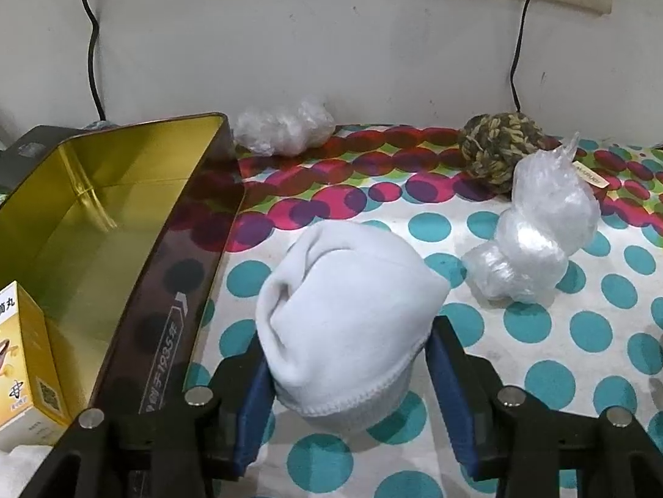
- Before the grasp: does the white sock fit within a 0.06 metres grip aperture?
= Yes
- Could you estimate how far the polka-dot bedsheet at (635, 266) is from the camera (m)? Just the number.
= 0.178
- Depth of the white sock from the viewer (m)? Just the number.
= 0.097
